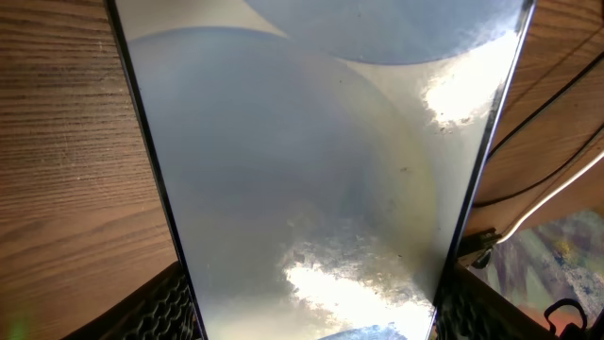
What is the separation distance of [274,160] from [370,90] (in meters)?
0.027

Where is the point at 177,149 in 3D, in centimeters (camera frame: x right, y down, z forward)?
(-2.8, -0.5, 7.0)

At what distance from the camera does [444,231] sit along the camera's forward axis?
8.0 centimetres

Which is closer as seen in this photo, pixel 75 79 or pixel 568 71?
pixel 75 79

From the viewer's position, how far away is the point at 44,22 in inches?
4.41

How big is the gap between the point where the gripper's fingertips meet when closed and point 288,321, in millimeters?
15

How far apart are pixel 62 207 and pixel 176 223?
0.452ft

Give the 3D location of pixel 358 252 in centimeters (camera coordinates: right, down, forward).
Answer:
(1.5, 2.3, 8.5)

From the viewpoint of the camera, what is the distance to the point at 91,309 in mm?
249

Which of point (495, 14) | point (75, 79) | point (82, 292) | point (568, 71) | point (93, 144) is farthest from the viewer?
point (568, 71)

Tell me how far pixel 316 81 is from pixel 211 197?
0.124ft

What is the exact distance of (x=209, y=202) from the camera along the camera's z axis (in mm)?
76

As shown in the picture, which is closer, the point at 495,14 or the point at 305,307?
the point at 495,14

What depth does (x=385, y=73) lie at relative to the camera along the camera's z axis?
0.063m

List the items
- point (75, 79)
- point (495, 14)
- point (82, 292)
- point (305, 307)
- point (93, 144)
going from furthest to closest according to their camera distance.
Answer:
point (82, 292) > point (93, 144) > point (75, 79) > point (305, 307) > point (495, 14)

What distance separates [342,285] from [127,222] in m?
0.164

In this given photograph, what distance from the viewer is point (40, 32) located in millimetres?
114

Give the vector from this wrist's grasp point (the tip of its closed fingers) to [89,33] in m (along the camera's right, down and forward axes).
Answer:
(-0.083, -0.088, 0.024)

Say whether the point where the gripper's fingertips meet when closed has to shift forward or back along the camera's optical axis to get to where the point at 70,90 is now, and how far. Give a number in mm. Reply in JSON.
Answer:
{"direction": "forward", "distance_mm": 36}

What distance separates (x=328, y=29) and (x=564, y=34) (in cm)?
26.7

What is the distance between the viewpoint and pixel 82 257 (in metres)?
0.204

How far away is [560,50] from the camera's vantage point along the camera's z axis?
241 mm

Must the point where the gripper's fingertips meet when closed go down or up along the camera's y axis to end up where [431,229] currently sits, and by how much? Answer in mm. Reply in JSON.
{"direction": "up", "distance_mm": 18}

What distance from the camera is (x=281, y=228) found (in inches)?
3.19

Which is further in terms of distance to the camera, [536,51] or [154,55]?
[536,51]

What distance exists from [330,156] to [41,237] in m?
0.198

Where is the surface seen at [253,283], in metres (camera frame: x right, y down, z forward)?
(-0.014, 0.033, 0.089)
